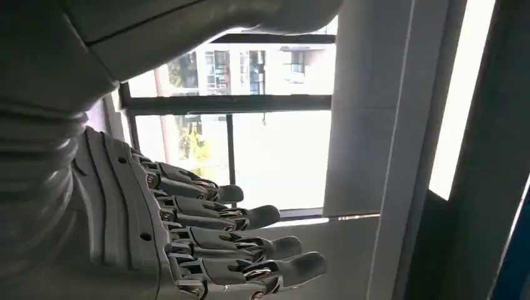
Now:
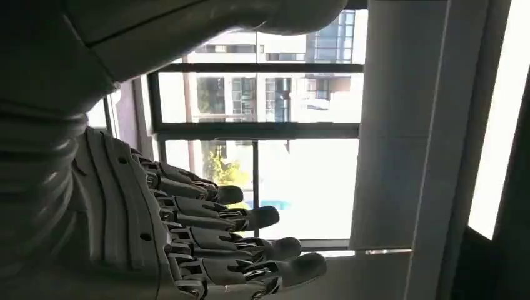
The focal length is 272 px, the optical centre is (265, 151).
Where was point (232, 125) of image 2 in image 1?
[205, 98]
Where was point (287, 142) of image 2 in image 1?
[263, 116]
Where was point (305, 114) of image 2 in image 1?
[281, 87]
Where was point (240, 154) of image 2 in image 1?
[216, 129]
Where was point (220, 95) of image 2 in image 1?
[192, 69]
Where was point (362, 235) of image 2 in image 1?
[334, 203]
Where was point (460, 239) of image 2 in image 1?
[423, 201]
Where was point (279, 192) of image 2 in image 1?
[253, 166]
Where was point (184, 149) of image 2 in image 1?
[156, 125]
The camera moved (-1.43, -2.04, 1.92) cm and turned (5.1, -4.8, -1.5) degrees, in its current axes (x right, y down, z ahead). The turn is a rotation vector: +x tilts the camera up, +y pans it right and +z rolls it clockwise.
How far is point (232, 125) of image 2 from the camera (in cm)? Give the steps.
Same point in image 1: (205, 98)
Lens distortion: small
Without the rotation = (205, 98) rotated by (-5.1, 4.8, 1.5) degrees = (230, 122)
Disparity in y = 122 - 125 = -3 px, too small to triangulate
Depth by eye ≈ 253.0 cm
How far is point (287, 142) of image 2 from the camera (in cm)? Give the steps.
Same point in image 1: (263, 116)
Lens distortion: small
Without the rotation = (263, 116) rotated by (-5.1, 4.8, 1.5) degrees = (286, 141)
Disparity in x = 286 - 287 = -1 px, too small to triangulate
Depth by eye ≈ 261.7 cm
